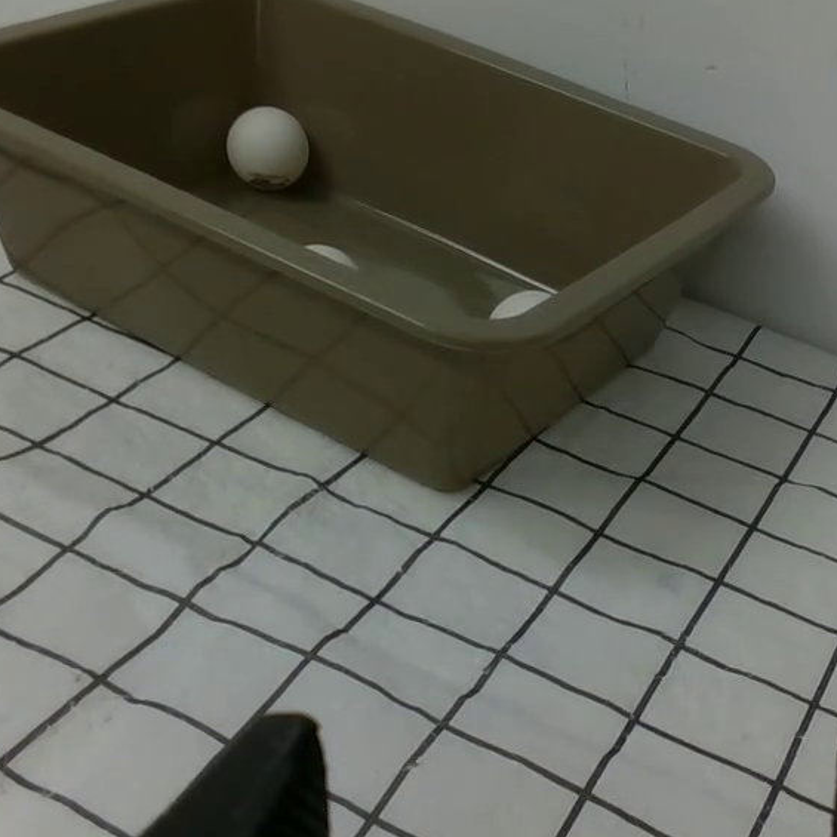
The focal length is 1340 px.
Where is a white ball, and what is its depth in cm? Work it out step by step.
Pixel: (265, 144)
Edges: (227, 148), (308, 148)
Apparent size = 308 - 227 = 81 px
True size ≈ 3.9 cm
Depth = focal length * true size / apparent size = 1340 * 3.9 / 81 = 64.5 cm
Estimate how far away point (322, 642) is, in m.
0.429
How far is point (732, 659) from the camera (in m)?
0.447
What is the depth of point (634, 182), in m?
0.600
